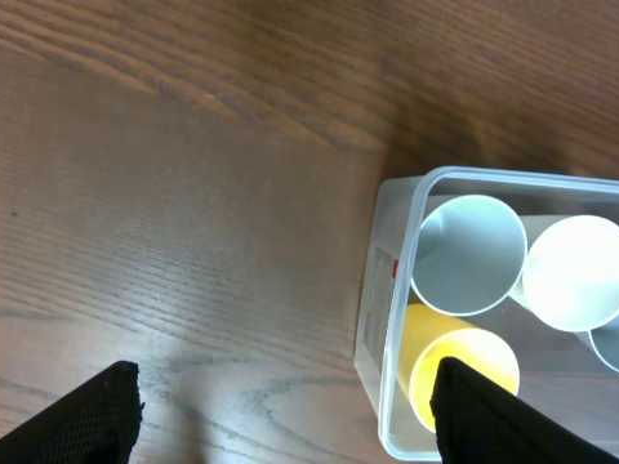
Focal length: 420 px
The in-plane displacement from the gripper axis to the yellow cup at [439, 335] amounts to 103 millimetres right and 105 millimetres down.
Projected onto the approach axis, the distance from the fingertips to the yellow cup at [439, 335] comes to 140 millimetres.
